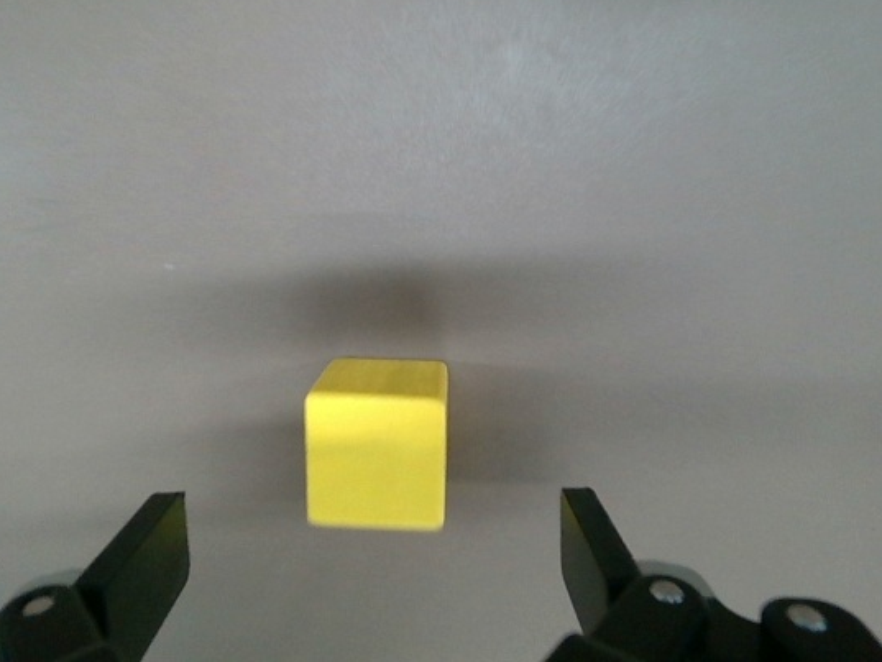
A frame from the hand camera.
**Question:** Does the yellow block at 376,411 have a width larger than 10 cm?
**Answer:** no

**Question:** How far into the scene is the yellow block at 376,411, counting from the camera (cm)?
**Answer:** 22.2 cm

